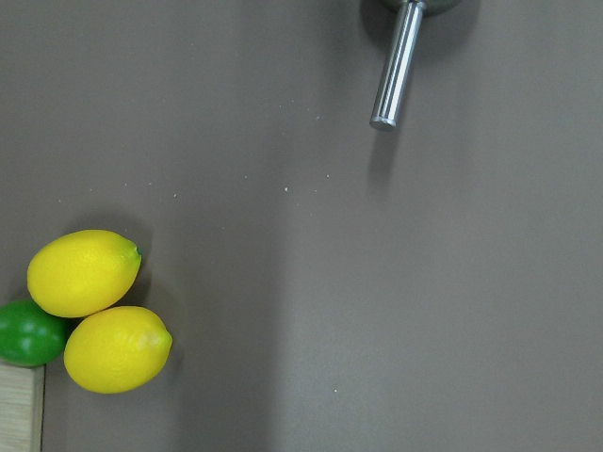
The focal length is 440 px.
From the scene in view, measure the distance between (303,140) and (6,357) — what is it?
303mm

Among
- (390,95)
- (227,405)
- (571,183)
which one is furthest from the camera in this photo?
(227,405)

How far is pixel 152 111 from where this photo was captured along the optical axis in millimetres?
382

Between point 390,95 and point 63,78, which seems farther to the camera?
point 63,78

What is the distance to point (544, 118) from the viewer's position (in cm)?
35.0

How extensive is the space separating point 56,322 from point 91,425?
0.106 m

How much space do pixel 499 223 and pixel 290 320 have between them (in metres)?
0.191

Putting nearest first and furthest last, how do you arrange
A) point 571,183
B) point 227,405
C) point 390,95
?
point 390,95
point 571,183
point 227,405

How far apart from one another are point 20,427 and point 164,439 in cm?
12.7

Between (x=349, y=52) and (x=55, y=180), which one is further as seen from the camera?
(x=55, y=180)

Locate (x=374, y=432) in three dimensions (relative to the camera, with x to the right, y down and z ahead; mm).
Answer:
(61, 176, 368)

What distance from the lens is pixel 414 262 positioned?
362 mm

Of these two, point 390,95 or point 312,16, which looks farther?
point 312,16

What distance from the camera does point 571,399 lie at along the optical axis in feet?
1.155

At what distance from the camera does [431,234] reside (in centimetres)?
36.0

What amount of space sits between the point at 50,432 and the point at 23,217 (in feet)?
0.651

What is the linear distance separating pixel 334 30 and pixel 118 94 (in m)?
0.196

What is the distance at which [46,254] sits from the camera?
33.4 centimetres

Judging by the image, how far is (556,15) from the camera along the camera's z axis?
0.348m

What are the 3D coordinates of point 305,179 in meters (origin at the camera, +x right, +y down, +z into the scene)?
(0.003, -0.038, 0.370)

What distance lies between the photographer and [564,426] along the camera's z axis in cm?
35.3

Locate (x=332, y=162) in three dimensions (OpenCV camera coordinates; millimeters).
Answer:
(25, -53, 367)

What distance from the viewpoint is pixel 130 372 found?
0.328 metres
